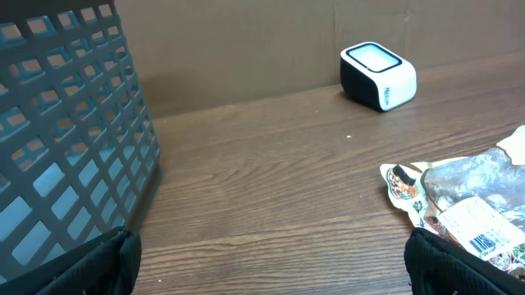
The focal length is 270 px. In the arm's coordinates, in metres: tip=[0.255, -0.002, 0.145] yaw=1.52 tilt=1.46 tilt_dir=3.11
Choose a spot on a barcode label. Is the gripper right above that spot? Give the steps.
Barcode label: pixel (486, 233)
Where the gripper would land: below the picture
Offset right in the picture ≈ 0.164 m
Offset up in the picture ≈ 0.082 m
Picture right, in the arm's axes = (cos(yaw), sin(yaw)) = (cos(1.52), sin(1.52)) = (0.051, 0.999)
Picture up, in the arm's axes = (-sin(yaw), cos(yaw)) = (-0.999, 0.051)
Move = offset right × picture right + offset up × picture up = 0.164 × (0.051, 0.999) + 0.082 × (-0.999, 0.051) = (-0.074, 0.168) m
New position = tip + move = (0.255, -0.002) + (-0.074, 0.168) = (0.181, 0.166) m
Distance to move = √((-0.074)² + 0.168²) = 0.184 m
Lined up (within 0.02 m)? 0.184 ≥ 0.02, so no
